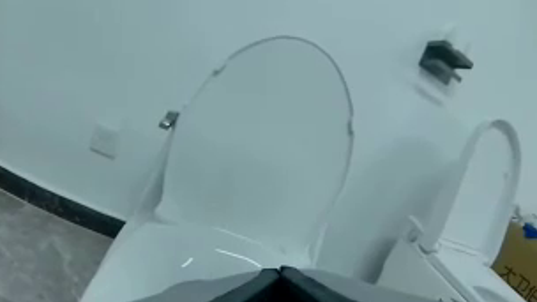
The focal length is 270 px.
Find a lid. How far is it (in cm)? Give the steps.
Pixel: (258, 154)
Edges: (180, 114), (348, 162)
Size in pixels = √((348 - 180)² + (162 - 114)²) = 175 px
Actual size ≈ 34.6 cm
Distance = focal length · actual size / size in pixels = 270 · 34.6 / 175 = 53.4 cm
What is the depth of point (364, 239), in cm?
100.8
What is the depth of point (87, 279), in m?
0.640
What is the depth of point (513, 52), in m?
0.939
